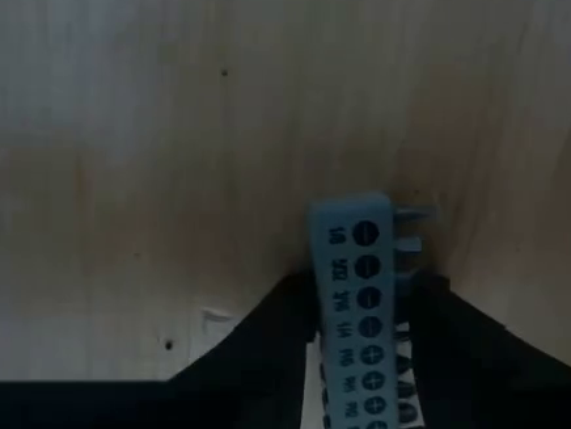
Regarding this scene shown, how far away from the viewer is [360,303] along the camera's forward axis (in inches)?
3.73

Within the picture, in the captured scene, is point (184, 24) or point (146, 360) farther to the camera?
point (146, 360)

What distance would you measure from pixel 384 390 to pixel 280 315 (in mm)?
39

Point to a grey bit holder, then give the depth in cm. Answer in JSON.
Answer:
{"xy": [366, 315], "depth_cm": 9.5}

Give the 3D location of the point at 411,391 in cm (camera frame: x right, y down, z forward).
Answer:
(3.2, 4.4, 10.4)

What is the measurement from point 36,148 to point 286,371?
64 millimetres

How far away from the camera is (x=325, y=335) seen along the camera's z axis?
9.6 cm

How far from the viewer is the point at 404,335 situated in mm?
98

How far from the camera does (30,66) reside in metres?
0.081

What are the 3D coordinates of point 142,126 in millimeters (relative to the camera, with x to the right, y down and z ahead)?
(-28, -17, 86)

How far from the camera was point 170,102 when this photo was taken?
0.085m

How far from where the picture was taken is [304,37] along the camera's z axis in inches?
3.27

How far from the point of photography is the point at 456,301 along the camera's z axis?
86 millimetres

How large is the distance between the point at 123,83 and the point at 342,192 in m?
0.049

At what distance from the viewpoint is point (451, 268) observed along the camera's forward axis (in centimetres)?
10.2

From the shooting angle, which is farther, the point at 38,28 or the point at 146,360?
the point at 146,360

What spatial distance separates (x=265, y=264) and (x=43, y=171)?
0.161 ft

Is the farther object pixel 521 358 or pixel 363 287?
pixel 363 287
